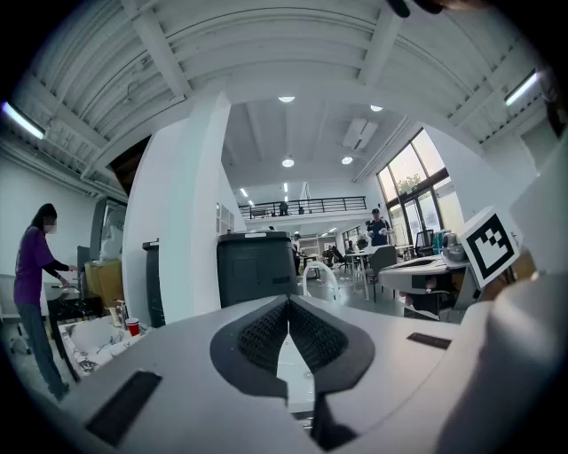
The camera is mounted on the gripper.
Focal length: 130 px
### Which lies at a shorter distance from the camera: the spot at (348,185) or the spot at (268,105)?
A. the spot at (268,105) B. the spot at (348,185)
A

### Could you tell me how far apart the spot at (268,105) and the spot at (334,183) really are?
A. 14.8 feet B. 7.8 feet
A

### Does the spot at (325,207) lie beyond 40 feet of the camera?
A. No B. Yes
A

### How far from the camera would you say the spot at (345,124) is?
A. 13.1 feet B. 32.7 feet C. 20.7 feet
A

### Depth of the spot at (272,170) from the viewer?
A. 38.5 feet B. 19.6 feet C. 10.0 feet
B

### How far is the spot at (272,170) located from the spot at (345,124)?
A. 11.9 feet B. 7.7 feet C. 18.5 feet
A

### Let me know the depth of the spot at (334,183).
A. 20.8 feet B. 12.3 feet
A

